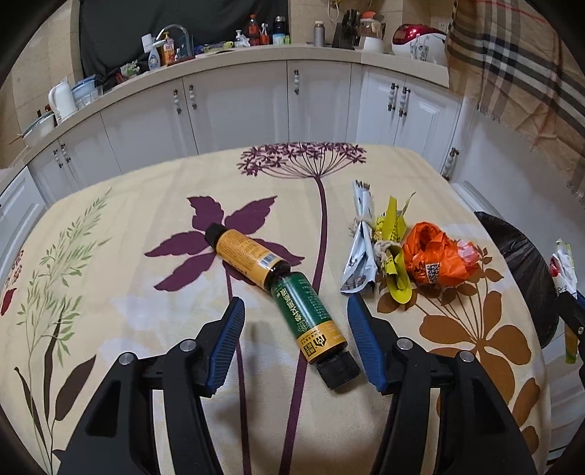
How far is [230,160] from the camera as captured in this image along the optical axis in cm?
27.1

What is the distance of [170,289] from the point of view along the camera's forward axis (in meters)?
0.15

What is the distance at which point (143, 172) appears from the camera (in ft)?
0.92

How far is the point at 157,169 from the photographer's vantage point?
0.28m

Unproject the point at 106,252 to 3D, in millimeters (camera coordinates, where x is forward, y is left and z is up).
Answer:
(172, 197, -7)

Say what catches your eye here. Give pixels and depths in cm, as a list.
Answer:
- flowered tablecloth [128,311]: 13.3 cm
- crumpled orange bag [435,259]: 12.4 cm
- yellow wrapper [393,249]: 14.3 cm
- green-and-yellow bottle [313,320]: 11.2 cm
- orange-labelled bottle [245,254]: 14.3 cm

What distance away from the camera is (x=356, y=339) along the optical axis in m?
0.10

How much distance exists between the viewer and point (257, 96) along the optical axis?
2.602 ft

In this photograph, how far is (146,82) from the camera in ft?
1.89

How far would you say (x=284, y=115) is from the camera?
0.89m

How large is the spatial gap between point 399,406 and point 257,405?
84 millimetres

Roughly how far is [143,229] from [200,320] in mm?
129

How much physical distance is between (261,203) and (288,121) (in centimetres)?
88.4

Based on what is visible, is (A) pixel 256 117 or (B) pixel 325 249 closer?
(B) pixel 325 249

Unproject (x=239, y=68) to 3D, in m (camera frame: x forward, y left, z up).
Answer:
(0.675, 0.227, 0.714)

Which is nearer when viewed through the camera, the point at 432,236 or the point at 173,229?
the point at 432,236

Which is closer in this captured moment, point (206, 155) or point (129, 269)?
point (129, 269)

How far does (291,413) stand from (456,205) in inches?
10.08
